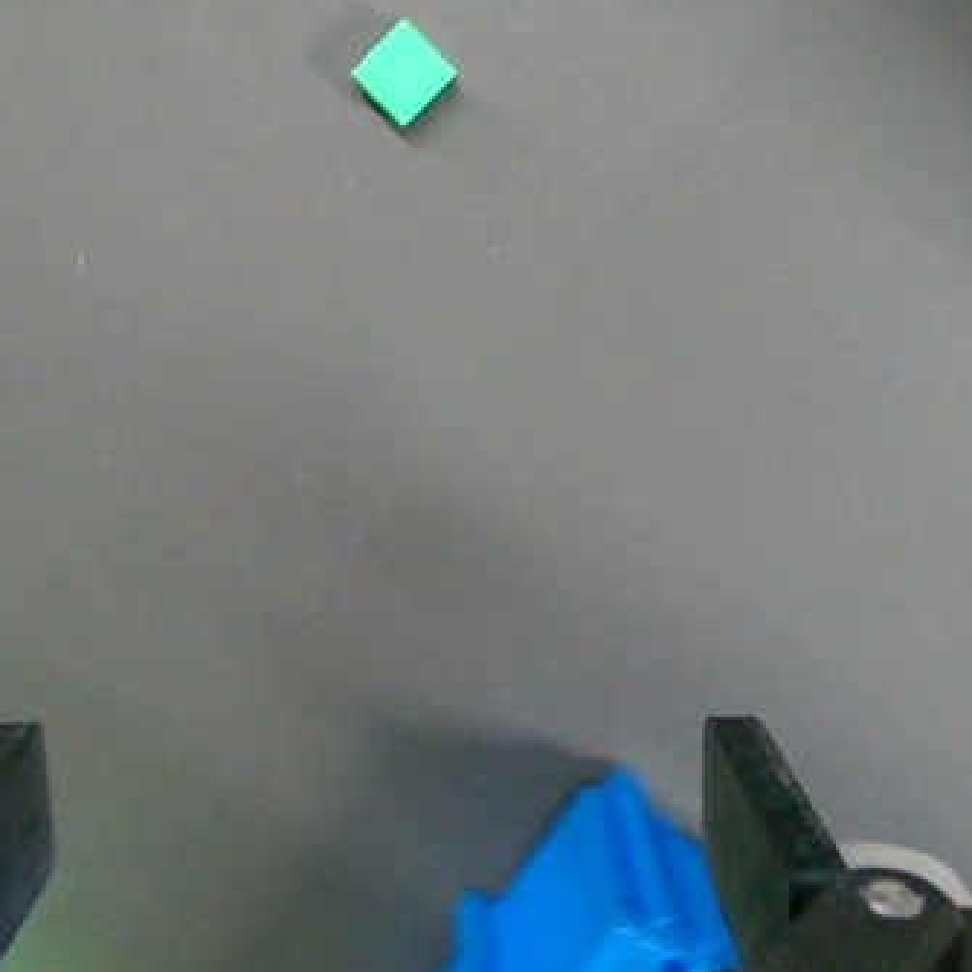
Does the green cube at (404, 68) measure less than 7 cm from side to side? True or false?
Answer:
True
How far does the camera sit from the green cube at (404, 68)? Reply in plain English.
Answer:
The green cube at (404, 68) sits about 55 cm away.
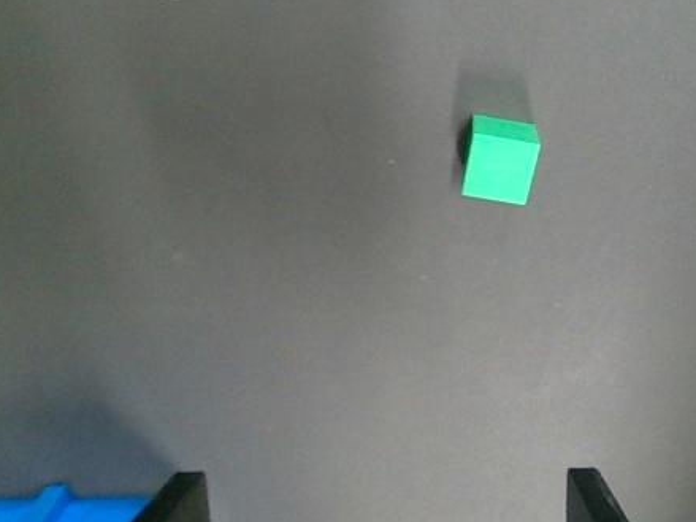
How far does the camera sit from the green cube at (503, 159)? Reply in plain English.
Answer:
The green cube at (503, 159) sits about 33 cm away.
